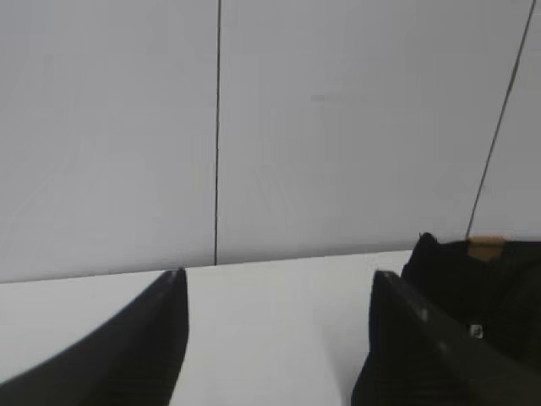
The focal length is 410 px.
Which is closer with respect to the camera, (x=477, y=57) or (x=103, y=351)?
(x=103, y=351)

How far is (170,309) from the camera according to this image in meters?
0.104

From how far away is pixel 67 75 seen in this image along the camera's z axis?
1.382 ft

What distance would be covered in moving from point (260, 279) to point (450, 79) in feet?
1.117

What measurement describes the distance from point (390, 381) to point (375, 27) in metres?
0.446

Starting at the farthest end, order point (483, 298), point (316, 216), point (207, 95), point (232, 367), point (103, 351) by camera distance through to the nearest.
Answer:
point (316, 216), point (207, 95), point (232, 367), point (483, 298), point (103, 351)

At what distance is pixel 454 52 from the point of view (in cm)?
50.9

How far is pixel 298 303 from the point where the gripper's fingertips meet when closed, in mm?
339

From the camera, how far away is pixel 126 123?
45.2cm

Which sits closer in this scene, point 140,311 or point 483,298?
point 140,311

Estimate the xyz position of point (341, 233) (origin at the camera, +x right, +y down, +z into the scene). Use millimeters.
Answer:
(98, 61, 577)

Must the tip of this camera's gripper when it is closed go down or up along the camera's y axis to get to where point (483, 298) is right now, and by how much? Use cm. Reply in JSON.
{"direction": "down", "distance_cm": 3.0}

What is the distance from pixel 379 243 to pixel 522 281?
377mm

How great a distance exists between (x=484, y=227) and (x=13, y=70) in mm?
638

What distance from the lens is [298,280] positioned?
0.483 metres

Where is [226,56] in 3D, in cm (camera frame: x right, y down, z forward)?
(-4.7, -14.3, 45.0)

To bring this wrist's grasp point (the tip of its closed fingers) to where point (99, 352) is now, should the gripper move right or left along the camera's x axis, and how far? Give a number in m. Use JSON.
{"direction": "left", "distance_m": 0.034}

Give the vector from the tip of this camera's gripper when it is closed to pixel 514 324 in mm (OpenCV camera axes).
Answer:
(126, 40, 101)

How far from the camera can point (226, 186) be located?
51.2 cm

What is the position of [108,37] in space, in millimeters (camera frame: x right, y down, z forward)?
(-160, -150, 415)

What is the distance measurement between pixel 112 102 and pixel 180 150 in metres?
0.086

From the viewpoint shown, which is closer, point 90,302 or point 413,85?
point 90,302

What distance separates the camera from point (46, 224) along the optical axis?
18.64 inches

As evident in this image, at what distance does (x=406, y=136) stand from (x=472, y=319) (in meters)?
0.339

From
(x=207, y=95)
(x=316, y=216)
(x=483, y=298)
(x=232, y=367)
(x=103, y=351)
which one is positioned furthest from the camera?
(x=316, y=216)

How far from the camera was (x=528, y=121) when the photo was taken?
0.573 metres

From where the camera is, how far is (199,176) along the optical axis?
0.495m
